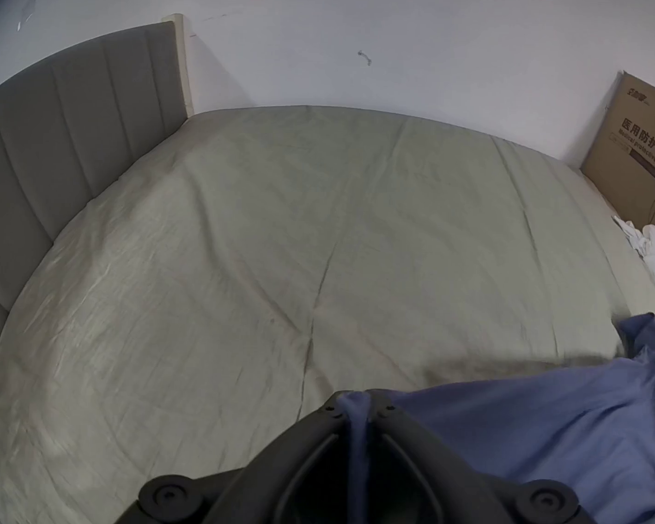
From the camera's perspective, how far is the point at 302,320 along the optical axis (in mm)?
238

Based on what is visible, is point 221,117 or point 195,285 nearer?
point 195,285

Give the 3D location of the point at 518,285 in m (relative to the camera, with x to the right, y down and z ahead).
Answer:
(0.235, 0.026, 0.267)

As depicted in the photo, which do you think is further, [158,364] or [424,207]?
[424,207]

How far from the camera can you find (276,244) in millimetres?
305

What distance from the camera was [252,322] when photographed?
236mm

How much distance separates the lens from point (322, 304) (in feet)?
0.82

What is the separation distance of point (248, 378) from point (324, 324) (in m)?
0.08

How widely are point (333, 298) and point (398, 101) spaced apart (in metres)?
0.75

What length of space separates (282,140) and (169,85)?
1.628 ft

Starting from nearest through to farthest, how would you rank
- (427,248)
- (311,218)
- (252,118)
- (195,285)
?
(195,285) < (427,248) < (311,218) < (252,118)

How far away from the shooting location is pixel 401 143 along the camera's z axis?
53.8 centimetres

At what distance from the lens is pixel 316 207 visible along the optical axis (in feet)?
1.17

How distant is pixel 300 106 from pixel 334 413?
0.85 metres

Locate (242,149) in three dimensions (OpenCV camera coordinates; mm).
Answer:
(-179, -233, 500)

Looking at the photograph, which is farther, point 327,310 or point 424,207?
point 424,207

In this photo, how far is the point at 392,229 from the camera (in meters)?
0.33

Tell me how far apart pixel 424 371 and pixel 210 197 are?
37.3cm

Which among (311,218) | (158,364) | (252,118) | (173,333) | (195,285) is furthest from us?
(252,118)

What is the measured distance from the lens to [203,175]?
1.411 ft

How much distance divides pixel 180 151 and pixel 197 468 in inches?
24.13

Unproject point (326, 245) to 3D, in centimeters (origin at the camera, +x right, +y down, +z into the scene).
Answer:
(-0.2, -1.9, 30.6)

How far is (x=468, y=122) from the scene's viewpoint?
0.71 m
